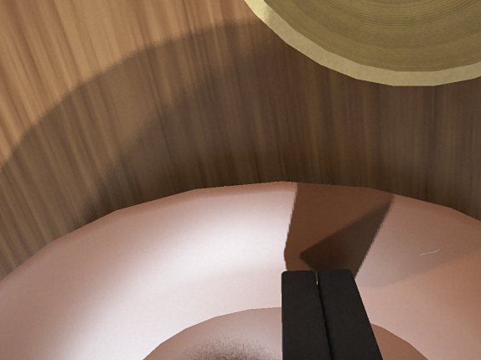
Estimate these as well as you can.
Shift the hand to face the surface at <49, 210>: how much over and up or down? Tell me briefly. Move 9 cm left and 2 cm up.
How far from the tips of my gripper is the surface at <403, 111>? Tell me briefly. roughly 7 cm
